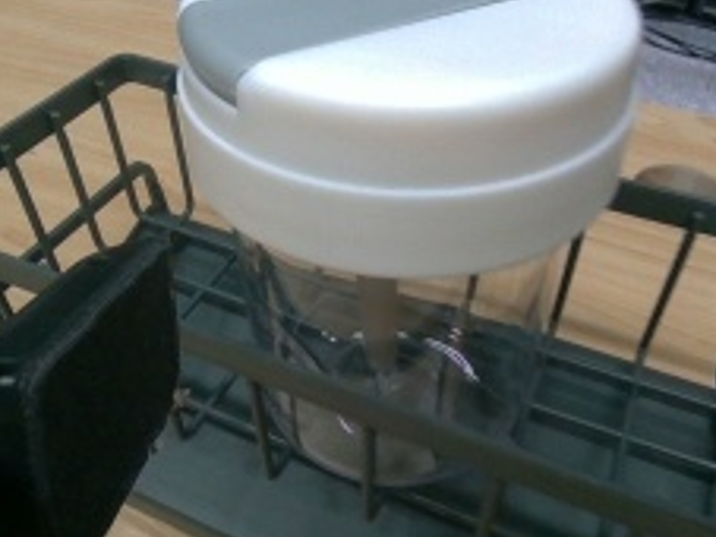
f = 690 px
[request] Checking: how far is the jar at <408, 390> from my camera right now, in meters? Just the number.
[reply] 0.13
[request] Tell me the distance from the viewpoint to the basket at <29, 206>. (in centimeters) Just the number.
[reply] 20
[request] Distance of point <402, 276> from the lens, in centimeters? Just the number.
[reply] 11
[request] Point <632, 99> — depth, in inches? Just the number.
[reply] 4
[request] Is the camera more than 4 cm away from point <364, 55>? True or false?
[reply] True.
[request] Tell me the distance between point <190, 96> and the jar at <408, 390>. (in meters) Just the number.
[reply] 0.07
